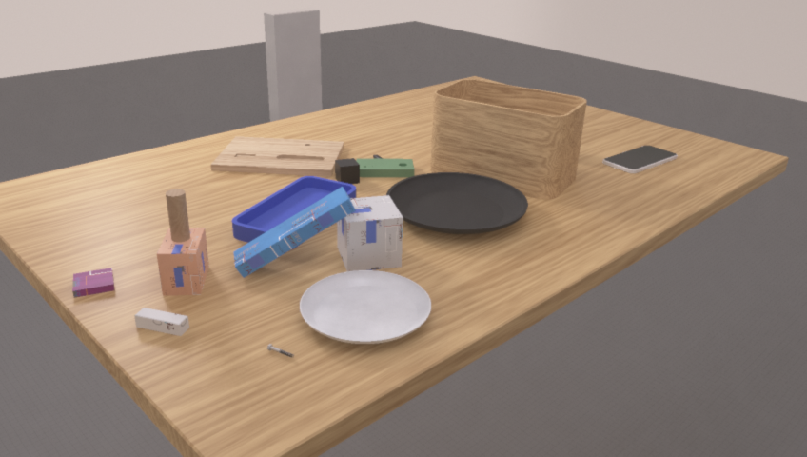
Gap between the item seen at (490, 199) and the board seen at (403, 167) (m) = 0.049
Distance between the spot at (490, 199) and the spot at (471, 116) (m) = 0.139
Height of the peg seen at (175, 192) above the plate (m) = 0.059
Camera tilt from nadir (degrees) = 64
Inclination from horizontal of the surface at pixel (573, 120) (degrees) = 90
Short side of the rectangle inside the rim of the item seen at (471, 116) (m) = 0.128
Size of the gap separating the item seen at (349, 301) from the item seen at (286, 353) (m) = 0.037
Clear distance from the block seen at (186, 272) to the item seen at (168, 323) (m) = 0.050
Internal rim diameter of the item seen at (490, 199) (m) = 0.201
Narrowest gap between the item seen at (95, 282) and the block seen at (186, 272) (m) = 0.058
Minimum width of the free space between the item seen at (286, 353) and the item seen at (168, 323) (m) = 0.098
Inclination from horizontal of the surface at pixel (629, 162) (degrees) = 0
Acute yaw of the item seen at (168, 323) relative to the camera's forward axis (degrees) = 75
